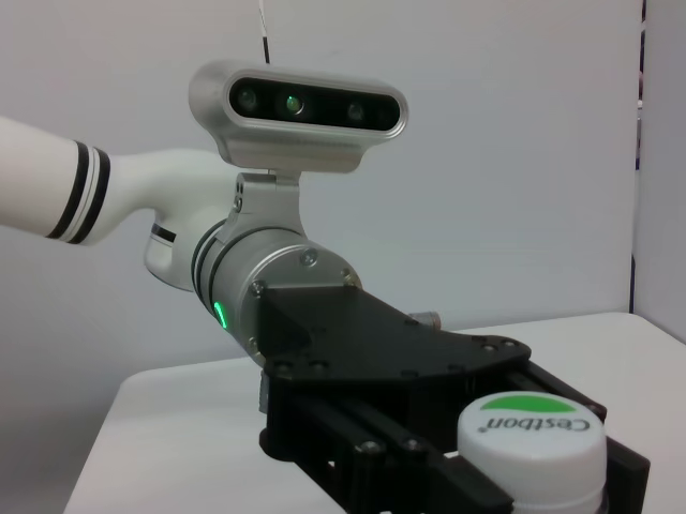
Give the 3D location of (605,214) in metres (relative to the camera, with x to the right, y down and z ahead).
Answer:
(0.296, -0.051, 0.759)

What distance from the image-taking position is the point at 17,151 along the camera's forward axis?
0.350m

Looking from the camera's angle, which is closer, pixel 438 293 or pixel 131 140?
pixel 131 140

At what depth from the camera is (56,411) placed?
0.739 meters

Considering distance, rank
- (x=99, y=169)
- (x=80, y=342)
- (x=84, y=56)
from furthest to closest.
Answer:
(x=80, y=342) > (x=84, y=56) > (x=99, y=169)

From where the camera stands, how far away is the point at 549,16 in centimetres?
68.6

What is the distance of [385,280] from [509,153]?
199mm

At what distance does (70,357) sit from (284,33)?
419 millimetres

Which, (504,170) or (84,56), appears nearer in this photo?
(84,56)

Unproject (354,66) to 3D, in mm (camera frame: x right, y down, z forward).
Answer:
(4, -199, 676)

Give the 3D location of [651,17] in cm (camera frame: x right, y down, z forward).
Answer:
(31.8, -25.5, 69.2)

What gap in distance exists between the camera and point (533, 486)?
137 mm

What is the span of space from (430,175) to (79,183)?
1.416ft

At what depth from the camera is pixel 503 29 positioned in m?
0.684

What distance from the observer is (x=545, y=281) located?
77.7cm

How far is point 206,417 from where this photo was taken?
622 mm

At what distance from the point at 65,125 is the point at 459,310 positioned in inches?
18.62

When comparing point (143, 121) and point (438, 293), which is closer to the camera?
point (143, 121)

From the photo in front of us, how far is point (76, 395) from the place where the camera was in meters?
0.738

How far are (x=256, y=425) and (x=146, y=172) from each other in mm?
301

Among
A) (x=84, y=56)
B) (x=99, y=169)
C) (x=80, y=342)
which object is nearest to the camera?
(x=99, y=169)

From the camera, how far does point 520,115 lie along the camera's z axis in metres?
0.713

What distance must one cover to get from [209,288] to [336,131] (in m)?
0.090
